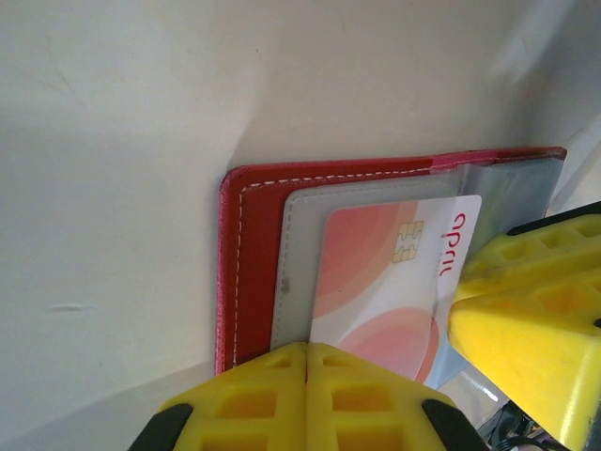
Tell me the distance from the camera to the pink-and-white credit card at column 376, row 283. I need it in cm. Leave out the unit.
10.0
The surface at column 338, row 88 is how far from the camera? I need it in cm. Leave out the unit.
7.6
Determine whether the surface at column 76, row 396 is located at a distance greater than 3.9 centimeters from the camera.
Yes.
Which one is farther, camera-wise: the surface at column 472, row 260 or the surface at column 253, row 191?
surface at column 472, row 260
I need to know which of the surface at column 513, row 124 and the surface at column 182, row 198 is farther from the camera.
surface at column 513, row 124
